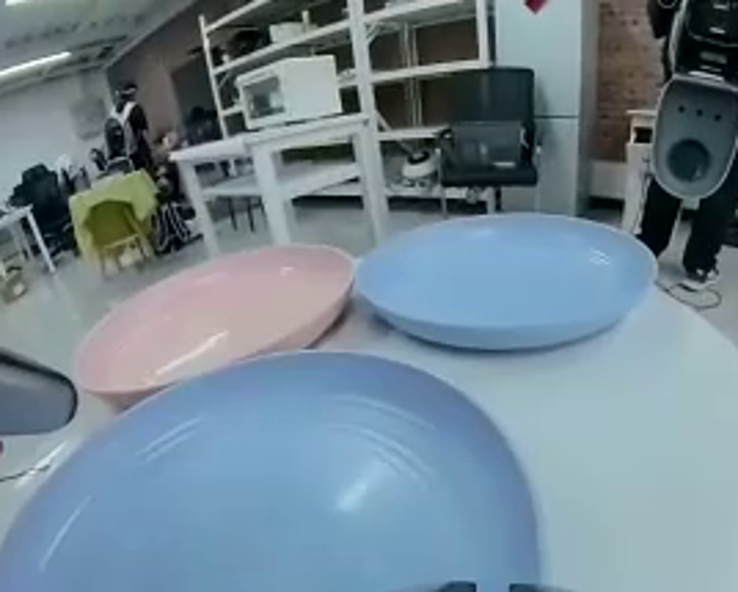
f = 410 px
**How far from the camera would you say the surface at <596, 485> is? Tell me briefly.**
The surface at <596, 485> sits about 15.3 centimetres away.

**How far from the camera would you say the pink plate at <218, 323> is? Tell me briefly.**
The pink plate at <218, 323> sits about 40.4 centimetres away.

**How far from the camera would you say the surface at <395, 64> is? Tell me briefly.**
The surface at <395, 64> sits about 335.6 centimetres away.

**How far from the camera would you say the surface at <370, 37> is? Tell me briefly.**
The surface at <370, 37> sits about 293.4 centimetres away.

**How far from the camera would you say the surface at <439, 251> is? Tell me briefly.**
The surface at <439, 251> sits about 41.5 centimetres away.

